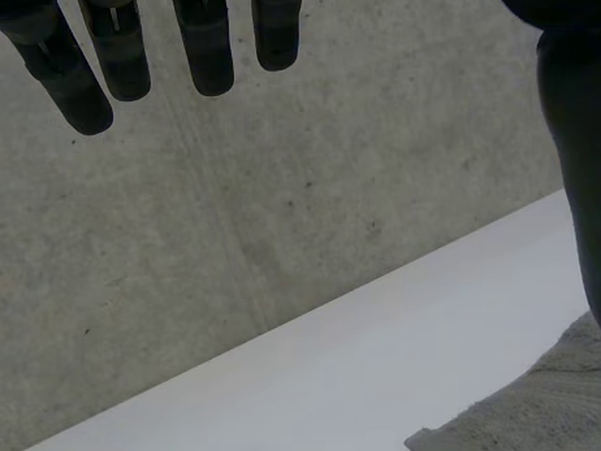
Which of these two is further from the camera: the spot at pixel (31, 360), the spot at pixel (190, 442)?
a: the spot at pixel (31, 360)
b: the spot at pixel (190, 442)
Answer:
a
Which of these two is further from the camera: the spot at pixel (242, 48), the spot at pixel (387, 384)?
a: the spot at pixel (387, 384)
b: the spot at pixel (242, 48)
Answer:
b
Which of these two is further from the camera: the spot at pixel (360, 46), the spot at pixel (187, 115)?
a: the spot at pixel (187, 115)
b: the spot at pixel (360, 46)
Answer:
b
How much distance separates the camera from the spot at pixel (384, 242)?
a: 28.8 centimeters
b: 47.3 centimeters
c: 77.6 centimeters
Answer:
c
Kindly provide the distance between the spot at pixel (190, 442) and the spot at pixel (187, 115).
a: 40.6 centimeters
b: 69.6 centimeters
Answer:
a
